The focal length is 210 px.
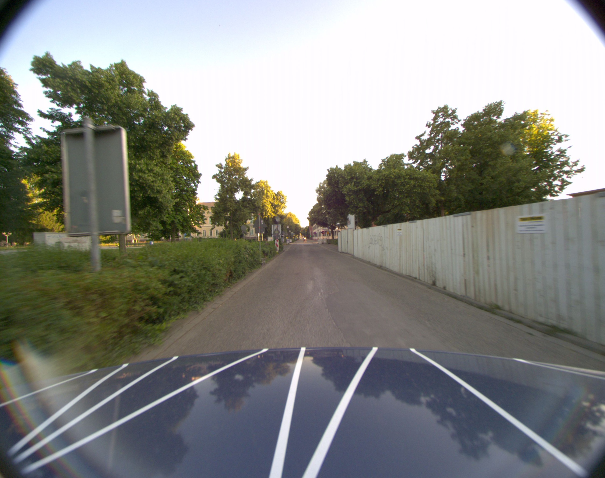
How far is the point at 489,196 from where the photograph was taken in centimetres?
2059

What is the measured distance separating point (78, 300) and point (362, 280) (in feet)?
25.2

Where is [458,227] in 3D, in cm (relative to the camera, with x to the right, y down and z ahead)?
(374, -34, 514)

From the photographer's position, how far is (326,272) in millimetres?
10424

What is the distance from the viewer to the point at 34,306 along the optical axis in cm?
206

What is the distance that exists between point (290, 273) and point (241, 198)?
32.5 meters

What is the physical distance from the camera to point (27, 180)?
17203 mm

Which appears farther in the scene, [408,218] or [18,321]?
[408,218]

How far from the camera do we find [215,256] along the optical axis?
609cm

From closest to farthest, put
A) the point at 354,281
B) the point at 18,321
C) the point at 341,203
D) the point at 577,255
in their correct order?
the point at 18,321 → the point at 577,255 → the point at 354,281 → the point at 341,203

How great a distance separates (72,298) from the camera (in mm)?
2353

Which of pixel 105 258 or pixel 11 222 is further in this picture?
pixel 11 222

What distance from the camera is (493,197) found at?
67.2 ft

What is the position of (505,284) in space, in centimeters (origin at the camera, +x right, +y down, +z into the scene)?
(381, 82, 401)

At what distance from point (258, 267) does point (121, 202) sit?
8447 millimetres

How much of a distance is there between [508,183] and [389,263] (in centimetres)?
2079

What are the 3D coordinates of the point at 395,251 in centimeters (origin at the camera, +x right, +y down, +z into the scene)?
(384, 43, 890)

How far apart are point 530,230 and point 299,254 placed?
17.7 m

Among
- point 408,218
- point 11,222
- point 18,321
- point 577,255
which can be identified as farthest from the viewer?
point 408,218

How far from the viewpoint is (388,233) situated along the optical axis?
960 centimetres

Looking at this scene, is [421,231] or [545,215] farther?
[421,231]

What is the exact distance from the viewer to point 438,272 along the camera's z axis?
6045mm

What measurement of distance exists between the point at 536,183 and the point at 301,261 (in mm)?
21590
